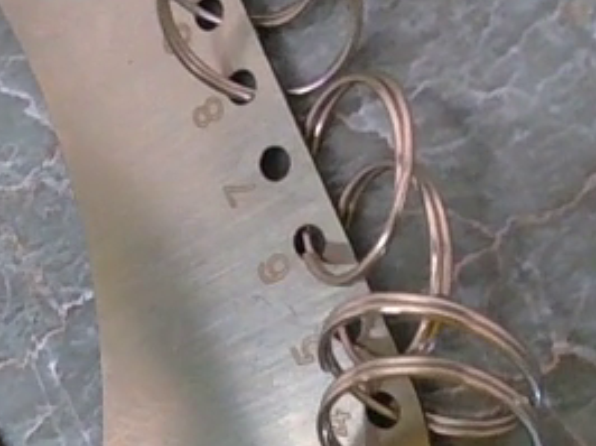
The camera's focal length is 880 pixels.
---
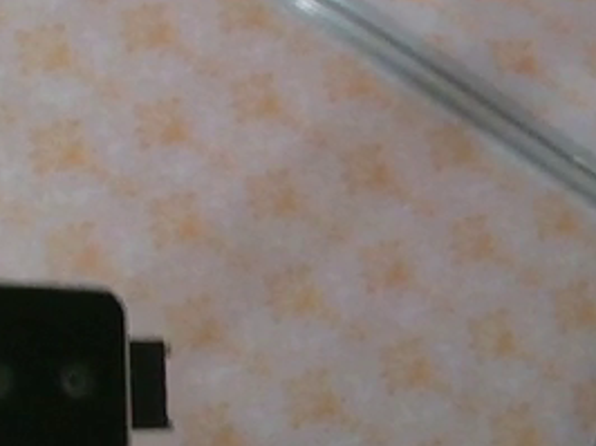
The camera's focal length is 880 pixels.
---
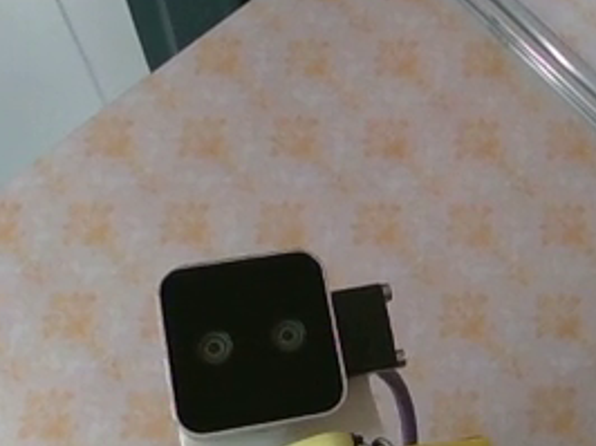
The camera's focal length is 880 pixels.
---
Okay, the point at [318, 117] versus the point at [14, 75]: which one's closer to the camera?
The point at [318, 117] is the nearer one.
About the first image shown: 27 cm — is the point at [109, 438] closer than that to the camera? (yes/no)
Yes
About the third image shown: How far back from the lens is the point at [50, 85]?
276.7 cm.
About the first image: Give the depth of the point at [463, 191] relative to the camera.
9.4 cm, roughly.
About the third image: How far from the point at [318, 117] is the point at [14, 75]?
I get 192.6 cm.
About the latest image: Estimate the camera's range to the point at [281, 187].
Its depth is about 88.3 cm.
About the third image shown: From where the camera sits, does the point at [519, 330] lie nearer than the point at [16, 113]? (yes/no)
Yes
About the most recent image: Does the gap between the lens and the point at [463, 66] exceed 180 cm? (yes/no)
No
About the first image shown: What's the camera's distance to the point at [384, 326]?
Close to 9.5 cm.
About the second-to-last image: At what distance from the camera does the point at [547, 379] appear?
Roughly 82.5 cm.
